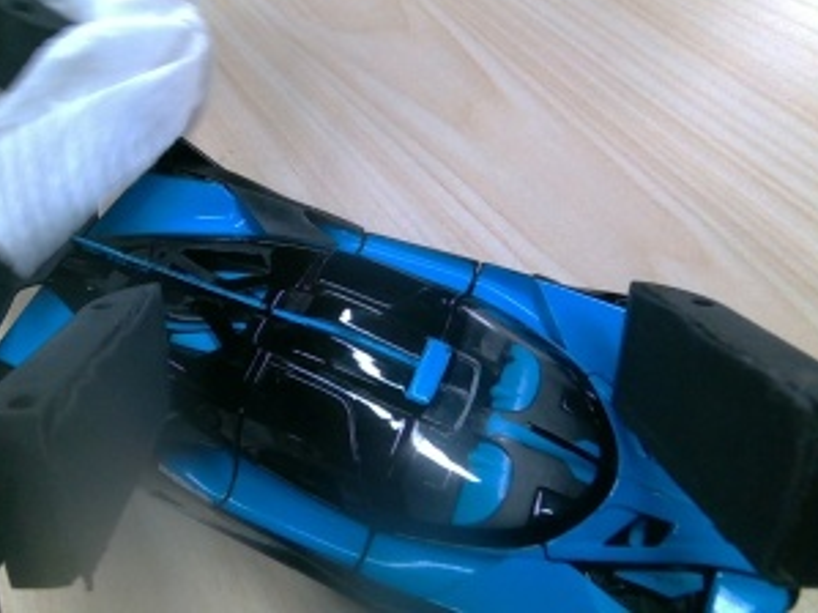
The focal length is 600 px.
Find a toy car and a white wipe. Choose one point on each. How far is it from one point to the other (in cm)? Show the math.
Toy car: pixel (392, 439), depth: about 9.3 cm
White wipe: pixel (45, 143), depth: about 11.0 cm
Offset in the image plane: about 8.0 cm
Depth offset = 11.0 - 9.3 = 1.7 cm
Total distance = sqrt(offset in the image plane^2 + depth offset^2) = sqrt(8.0^2 + 1.7^2) = 8.2 cm
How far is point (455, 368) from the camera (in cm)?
9.8
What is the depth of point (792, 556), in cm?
6.4
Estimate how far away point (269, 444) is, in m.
0.10
